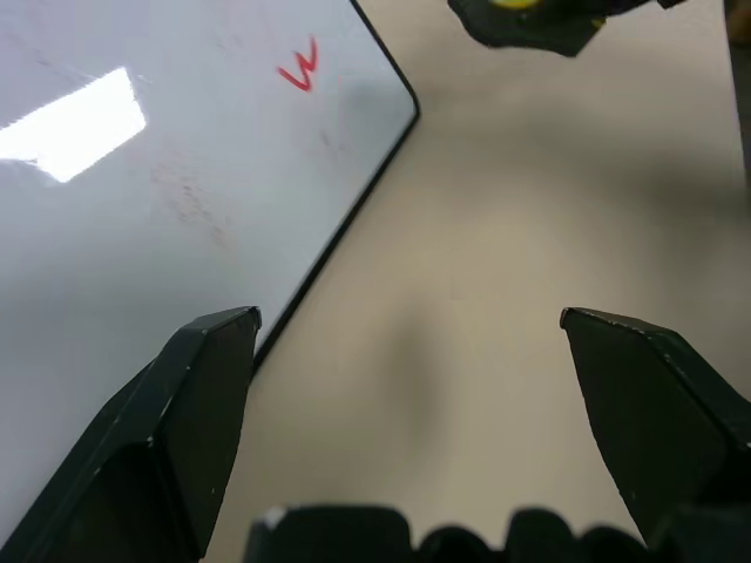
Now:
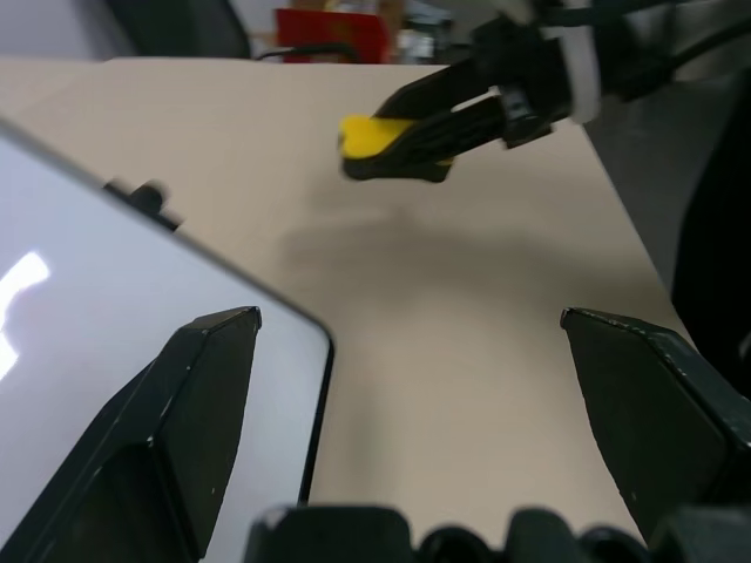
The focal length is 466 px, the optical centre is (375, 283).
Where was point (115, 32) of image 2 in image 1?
out of view
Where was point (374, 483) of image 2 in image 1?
[424, 236]
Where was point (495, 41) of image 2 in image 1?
out of view
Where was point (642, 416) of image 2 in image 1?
on the gripper
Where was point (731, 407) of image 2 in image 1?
on the gripper
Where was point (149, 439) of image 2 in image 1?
on the gripper
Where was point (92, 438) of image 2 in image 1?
on the gripper
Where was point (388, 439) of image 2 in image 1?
[447, 212]
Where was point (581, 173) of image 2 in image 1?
[711, 84]
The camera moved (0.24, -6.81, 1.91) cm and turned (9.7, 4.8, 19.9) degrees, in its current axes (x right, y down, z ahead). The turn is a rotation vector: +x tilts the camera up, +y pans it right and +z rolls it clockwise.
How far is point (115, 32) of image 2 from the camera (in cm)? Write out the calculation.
Same point in image 1: out of view, so can't triangulate
Depth ≈ 90.0 cm
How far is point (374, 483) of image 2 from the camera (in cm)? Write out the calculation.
Same point in image 1: (424, 236)
Lens distortion: small
Without the rotation = (424, 236) rotated by (-9.7, -4.8, -19.9) degrees = (380, 307)
Disparity in y = 307 − 483 = -176 px
Pixels from centre = 307 − 283 = 24 px
Depth = (focal length × move down − pixels from centre × move ahead) / disparity = (466 × (-6.81) − 24 × 1.91) / (-176) = (-3173.46 − 45.84) / (-176) = -3219.3 / (-176) = 18.3 cm
